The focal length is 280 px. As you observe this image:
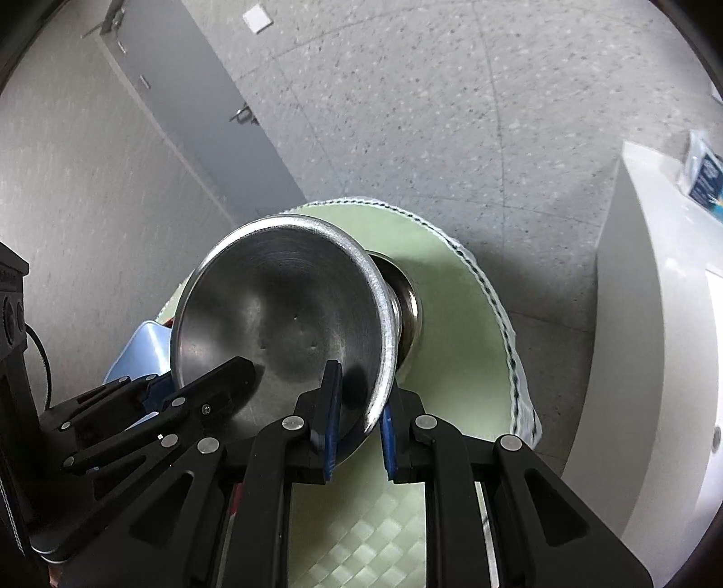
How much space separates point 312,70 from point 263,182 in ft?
2.528

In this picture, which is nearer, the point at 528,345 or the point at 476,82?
the point at 476,82

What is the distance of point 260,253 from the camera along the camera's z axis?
135 mm

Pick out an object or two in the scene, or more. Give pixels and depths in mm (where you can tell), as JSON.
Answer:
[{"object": "bowl", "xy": [280, 326], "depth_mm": 152}, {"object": "counter", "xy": [651, 317]}]

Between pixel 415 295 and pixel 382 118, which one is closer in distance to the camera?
pixel 415 295

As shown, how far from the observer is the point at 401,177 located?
2.819 ft

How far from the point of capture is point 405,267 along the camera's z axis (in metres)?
0.299

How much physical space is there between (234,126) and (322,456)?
134.4 cm

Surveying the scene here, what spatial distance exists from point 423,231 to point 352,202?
134 millimetres

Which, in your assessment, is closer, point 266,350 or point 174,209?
point 266,350

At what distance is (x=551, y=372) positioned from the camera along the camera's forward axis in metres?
0.919

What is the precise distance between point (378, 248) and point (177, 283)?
1.769 m

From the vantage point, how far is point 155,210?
132.4cm

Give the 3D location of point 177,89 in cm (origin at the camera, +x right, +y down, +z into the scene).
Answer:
(-86.9, -100.4, 84.9)

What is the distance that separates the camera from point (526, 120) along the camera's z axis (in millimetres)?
474

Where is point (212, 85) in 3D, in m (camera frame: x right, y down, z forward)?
(-0.605, -0.884, 0.791)

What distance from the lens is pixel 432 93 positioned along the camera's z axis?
0.548 m

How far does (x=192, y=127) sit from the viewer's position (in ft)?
3.577
